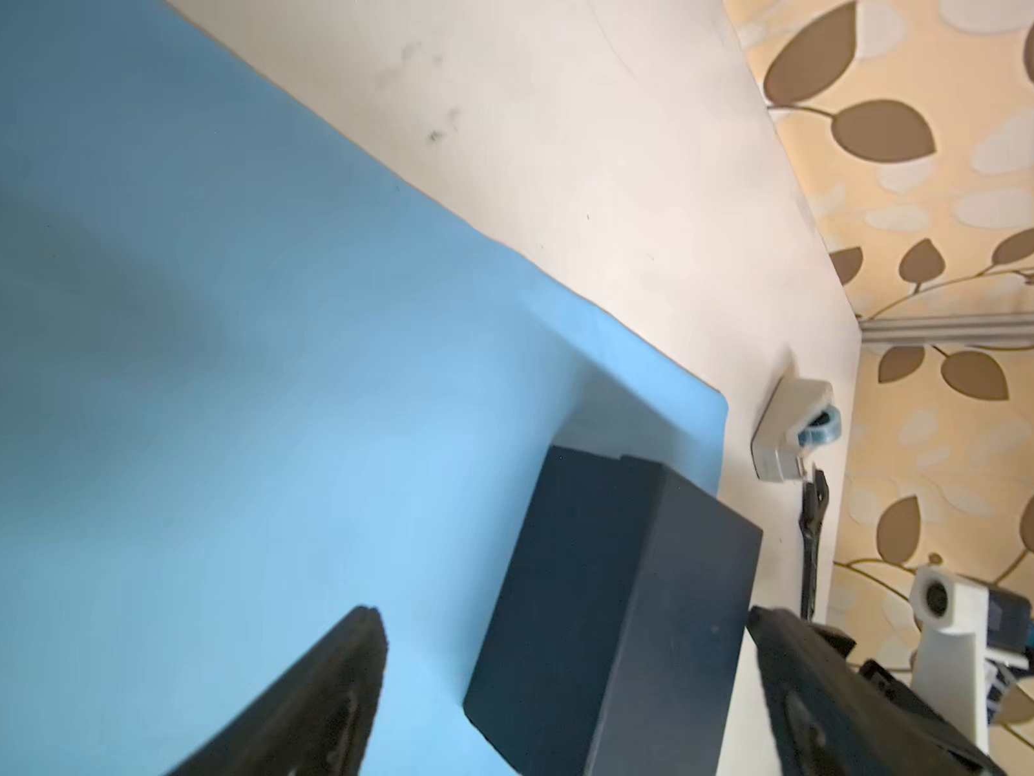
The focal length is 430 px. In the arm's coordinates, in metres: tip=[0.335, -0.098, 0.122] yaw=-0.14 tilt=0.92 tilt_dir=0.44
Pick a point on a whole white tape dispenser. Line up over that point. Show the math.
Whole white tape dispenser: pixel (798, 427)
Spot straight below the gripper: (361, 525)
Gap right in the picture ≈ 0.408 m
Gap up in the picture ≈ 0.007 m
Picture right, in the arm's axes = (cos(yaw), sin(yaw)) = (cos(-0.14), sin(-0.14)) = (0.990, -0.140)
Picture up, in the arm's axes = (-sin(yaw), cos(yaw)) = (0.140, 0.990)
Move = gap right × picture right + gap up × picture up = 0.408 × (0.990, -0.140) + 0.007 × (0.140, 0.990) = (0.405, -0.050) m
Target = tip + move = (0.335, -0.098) + (0.405, -0.050) = (0.740, -0.148) m
Length of the move = √(0.405² + (-0.050)²) = 0.408 m
Lined up already (within 0.02 m)? 0.408 ≥ 0.02, so no
